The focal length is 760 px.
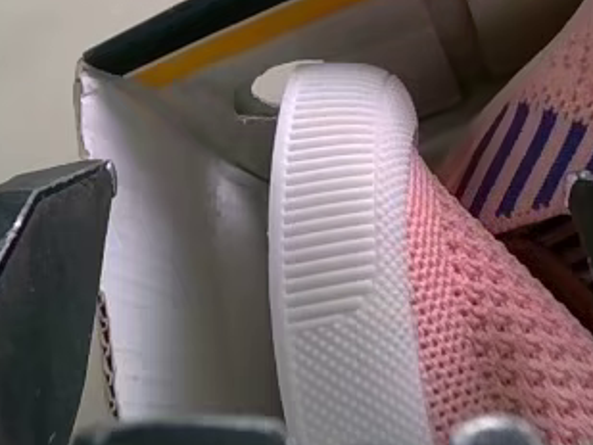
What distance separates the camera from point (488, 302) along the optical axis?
0.359 ft

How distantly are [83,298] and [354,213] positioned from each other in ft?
0.135

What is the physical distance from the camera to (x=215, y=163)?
0.160 m

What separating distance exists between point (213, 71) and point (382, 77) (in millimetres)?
35

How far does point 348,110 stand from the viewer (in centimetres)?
11.8

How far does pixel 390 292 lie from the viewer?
107 mm

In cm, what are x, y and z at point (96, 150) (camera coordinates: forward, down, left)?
(12.5, -1.2, 3.3)

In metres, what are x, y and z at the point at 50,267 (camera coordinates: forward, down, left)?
(0.077, 0.004, 0.025)

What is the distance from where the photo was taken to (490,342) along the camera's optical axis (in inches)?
4.22

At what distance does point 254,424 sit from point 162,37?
92 mm

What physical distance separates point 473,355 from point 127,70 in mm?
77

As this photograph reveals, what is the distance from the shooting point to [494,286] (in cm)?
11.1

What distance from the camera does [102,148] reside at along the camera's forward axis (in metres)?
0.126

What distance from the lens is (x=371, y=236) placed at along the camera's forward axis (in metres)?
0.110

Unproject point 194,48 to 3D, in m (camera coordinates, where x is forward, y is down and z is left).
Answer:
(0.135, -0.032, 0.018)

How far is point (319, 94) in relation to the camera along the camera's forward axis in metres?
0.119

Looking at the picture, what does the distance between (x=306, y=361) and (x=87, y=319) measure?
0.104 ft
